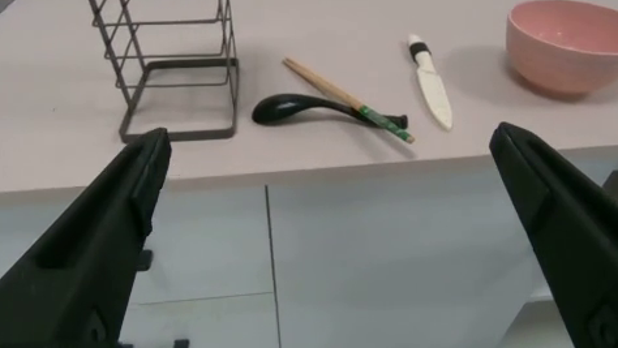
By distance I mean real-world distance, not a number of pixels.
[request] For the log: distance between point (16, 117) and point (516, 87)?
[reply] About 22.7 inches
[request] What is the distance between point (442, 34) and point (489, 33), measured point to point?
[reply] About 2.8 inches
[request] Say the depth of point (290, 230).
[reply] About 18.6 inches
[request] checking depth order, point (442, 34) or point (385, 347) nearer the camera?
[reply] Point (442, 34)
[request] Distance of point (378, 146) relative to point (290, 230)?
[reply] About 5.4 inches
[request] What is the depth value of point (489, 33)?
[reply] About 24.5 inches
